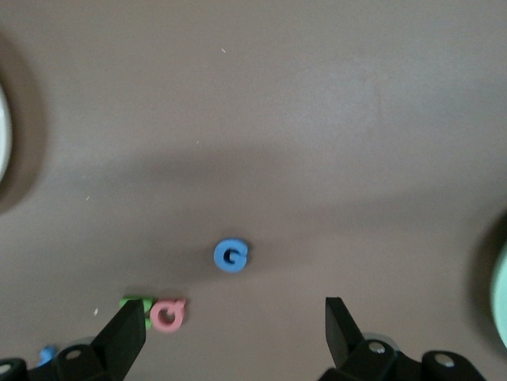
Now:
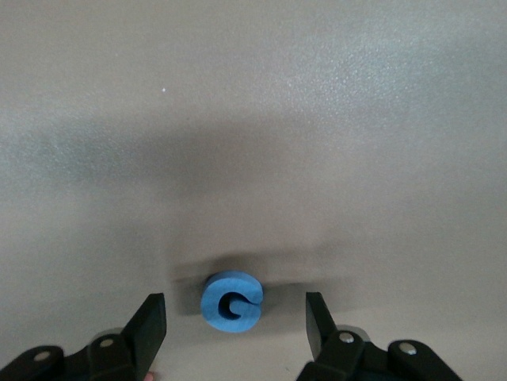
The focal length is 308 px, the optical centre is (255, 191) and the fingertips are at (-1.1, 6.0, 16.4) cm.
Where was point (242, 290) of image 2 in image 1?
[235, 247]
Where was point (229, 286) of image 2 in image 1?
[228, 246]
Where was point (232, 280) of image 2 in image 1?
[230, 242]
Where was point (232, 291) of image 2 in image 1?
[230, 249]
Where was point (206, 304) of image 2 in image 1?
[216, 256]
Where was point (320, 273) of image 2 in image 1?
[298, 238]
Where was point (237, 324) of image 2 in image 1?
[233, 266]
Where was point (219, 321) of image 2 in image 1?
[223, 265]
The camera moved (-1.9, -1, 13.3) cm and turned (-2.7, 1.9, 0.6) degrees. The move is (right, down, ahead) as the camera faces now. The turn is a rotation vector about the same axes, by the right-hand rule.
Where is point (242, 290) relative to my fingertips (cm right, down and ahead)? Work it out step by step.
In image 1: (235, 247)
Lens distortion: small
Without the rotation = (235, 247) rotated by (2.7, -1.9, -0.6) degrees = (225, 233)
Parallax in y = 233 - 290 = -57 px
Pixels from centre = 233 - 191 = 42 px
Depth = (focal length · move down - pixels from centre · move ahead) / parallax = (308 · (-1) - 42 · 13.3) / (-57) = (-308 - 558.6) / (-57) = -866.6 / (-57) = 15.2 cm
Right of the camera = (x - centre x) · depth / focal length = (242 - 255) · 15.2 / 308 = -0.6 cm
Down from the camera = (y - centre y) · depth / focal length = (290 - 191) · 15.2 / 308 = 4.9 cm
From the fingertips = (right, down, depth) - fingertips = (-0.6, 4.9, 15.2) - (-1.1, 6.0, 16.4) = (0.5, -1.1, -1.2) cm
Between the fingers? maybe
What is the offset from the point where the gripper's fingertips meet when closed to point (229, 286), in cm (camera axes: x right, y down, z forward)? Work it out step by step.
In image 1: (228, 246)
Lens distortion: small
Without the rotation = (228, 246) rotated by (2.7, -1.9, -0.6) degrees = (218, 232)
Parallax in y = 232 - 286 = -54 px
Pixels from centre = 232 - 191 = 41 px
Depth = (focal length · move down - pixels from centre · move ahead) / parallax = (308 · (-1) - 41 · 13.3) / (-54) = (-308 - 545.3) / (-54) = -853.3 / (-54) = 15.8 cm
Right of the camera = (x - centre x) · depth / focal length = (229 - 255) · 15.8 / 308 = -1.3 cm
Down from the camera = (y - centre y) · depth / focal length = (286 - 191) · 15.8 / 308 = 4.9 cm
From the fingertips = (right, down, depth) - fingertips = (-1.3, 4.9, 15.8) - (-1.1, 6.0, 16.4) = (-0.2, -1.1, -0.6) cm
Between the fingers? maybe
